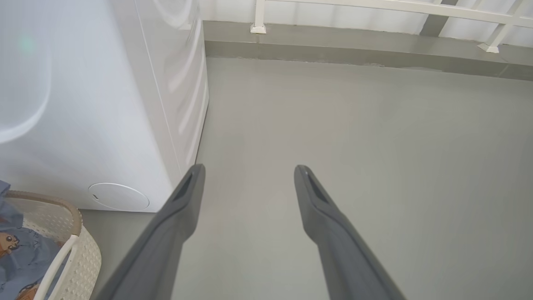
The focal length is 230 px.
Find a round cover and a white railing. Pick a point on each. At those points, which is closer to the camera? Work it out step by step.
Round cover: pixel (118, 196), depth ~ 42.1 cm
White railing: pixel (362, 1), depth ~ 95.0 cm
Compare the depths: 42.1 < 95.0
Answer: round cover
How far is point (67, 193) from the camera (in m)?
0.421
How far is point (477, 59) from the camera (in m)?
0.949
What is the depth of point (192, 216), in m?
0.088
